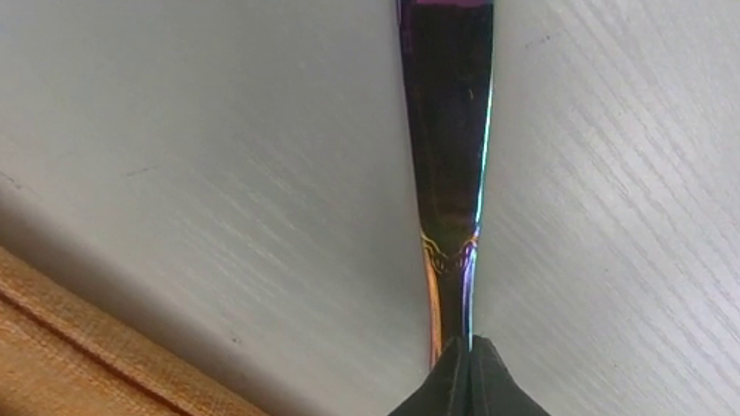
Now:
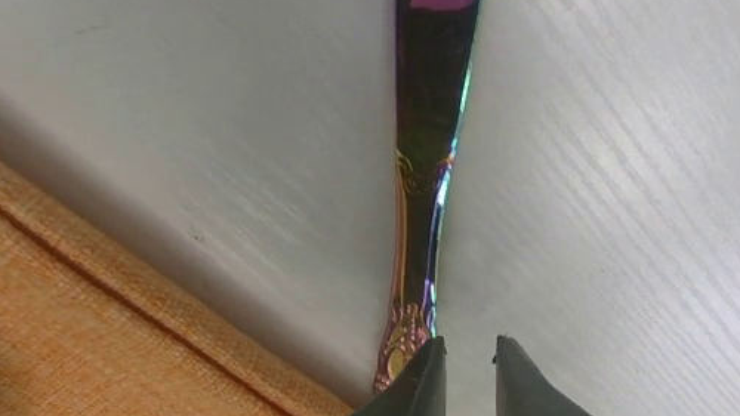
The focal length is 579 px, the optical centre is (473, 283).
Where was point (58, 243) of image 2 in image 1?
[114, 361]
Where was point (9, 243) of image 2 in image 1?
[72, 366]
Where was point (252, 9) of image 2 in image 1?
[289, 153]
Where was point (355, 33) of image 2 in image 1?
[385, 171]
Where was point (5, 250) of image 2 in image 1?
[68, 372]
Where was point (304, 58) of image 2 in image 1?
[336, 192]
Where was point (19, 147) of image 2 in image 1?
[76, 268]
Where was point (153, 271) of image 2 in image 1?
[197, 375]
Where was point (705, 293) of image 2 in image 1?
[712, 383]
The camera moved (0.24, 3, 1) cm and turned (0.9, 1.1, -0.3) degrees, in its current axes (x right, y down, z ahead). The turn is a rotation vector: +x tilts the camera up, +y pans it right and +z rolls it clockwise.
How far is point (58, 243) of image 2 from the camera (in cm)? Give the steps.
Match in image 1: (114, 361)
Lens distortion: small
Corrected for the turn = (114, 361) rotated by (-0.9, -1.1, 0.3) degrees = (97, 369)
Disparity in y = 369 - 243 = 126 px
Pixels from centre = 369 - 283 = 86 px
Depth = (focal length * move down - pixels from centre * move ahead) / disparity = (579 * 3 - 86 * 1) / 126 = (1737 - 86) / 126 = 1651 / 126 = 13.1 cm
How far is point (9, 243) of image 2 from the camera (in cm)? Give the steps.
Match in image 1: (72, 366)
Lens distortion: small
Corrected for the turn = (72, 366) rotated by (-0.9, -1.1, 0.3) degrees = (54, 374)
Disparity in y = 374 - 243 = 131 px
Pixels from centre = 374 - 283 = 91 px
Depth = (focal length * move down - pixels from centre * move ahead) / disparity = (579 * 3 - 91 * 1) / 131 = (1737 - 91) / 131 = 1646 / 131 = 12.6 cm
